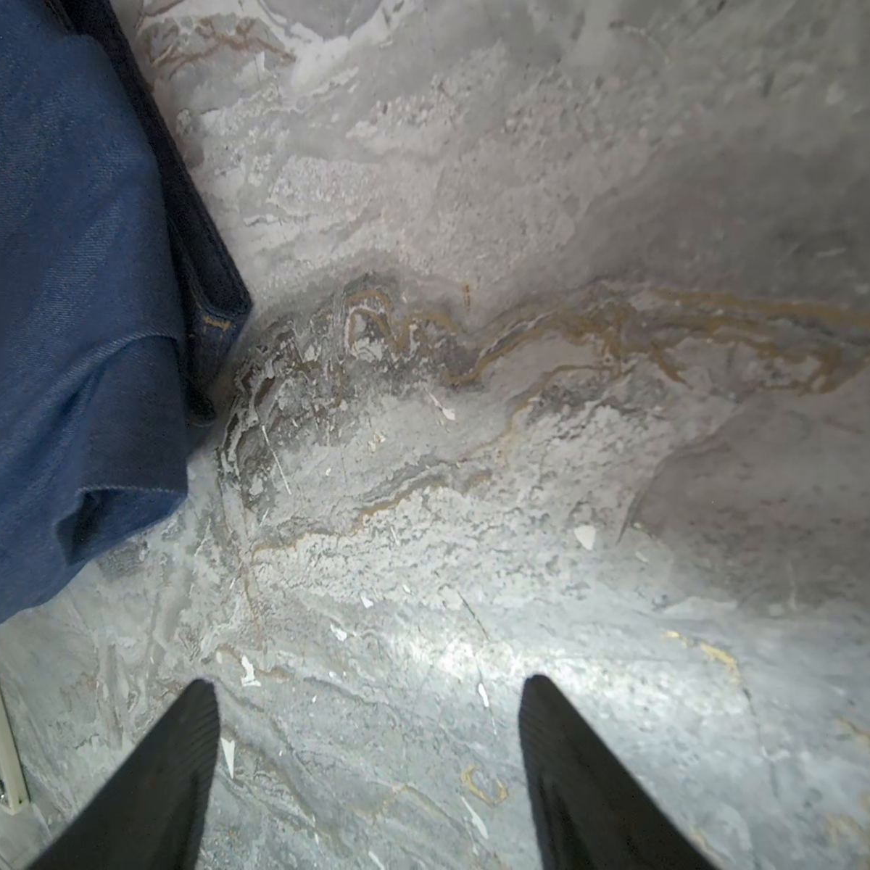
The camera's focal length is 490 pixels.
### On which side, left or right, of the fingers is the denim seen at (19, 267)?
left

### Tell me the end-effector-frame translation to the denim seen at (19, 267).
15.1 centimeters left / 5.3 centimeters up / 14.8 centimeters forward

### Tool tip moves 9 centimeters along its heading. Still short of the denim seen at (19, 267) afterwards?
yes

